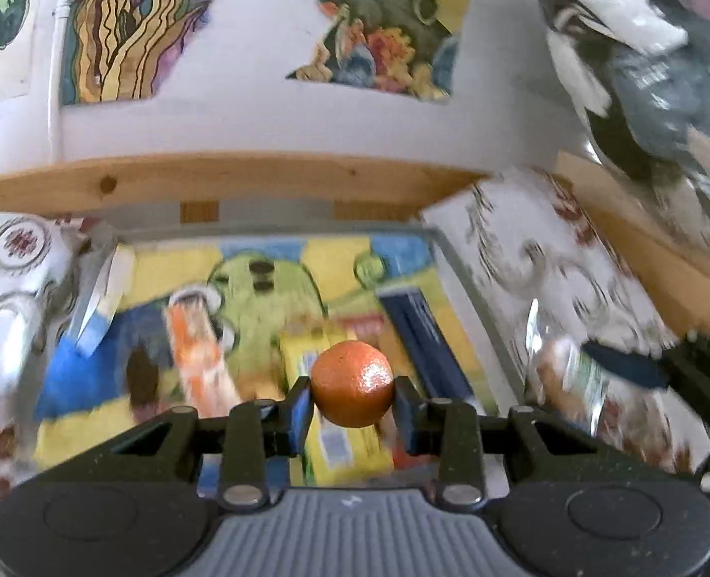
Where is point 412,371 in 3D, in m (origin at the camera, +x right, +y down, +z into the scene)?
(0.046, 0.067, 0.292)

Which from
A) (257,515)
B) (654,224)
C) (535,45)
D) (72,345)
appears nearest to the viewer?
(257,515)

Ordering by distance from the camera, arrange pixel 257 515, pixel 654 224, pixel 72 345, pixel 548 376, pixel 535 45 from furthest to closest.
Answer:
pixel 535 45, pixel 654 224, pixel 72 345, pixel 548 376, pixel 257 515

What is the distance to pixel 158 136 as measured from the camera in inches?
15.12

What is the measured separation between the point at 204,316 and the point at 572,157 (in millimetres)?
606

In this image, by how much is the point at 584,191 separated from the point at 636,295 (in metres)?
0.268

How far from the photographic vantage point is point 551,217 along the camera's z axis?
354mm

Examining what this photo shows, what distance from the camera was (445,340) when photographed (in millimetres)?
317

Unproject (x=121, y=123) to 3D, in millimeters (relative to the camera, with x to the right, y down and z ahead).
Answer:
(-282, -201, 355)

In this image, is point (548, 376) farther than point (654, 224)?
No

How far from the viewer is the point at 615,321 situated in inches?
10.83

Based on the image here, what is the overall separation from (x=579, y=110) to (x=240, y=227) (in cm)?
46.7

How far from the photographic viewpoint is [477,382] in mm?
295

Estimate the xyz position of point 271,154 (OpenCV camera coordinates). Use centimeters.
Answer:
(-9.2, -15.0, 39.1)

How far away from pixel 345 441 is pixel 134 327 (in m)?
0.204

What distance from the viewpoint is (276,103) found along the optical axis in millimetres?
420

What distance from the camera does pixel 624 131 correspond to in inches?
13.29

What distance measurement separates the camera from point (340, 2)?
1.219 feet

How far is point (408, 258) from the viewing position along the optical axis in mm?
392

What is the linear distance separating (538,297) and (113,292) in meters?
0.400

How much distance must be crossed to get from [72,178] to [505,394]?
0.476 meters

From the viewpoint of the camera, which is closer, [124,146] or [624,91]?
[624,91]

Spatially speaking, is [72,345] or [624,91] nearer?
[72,345]
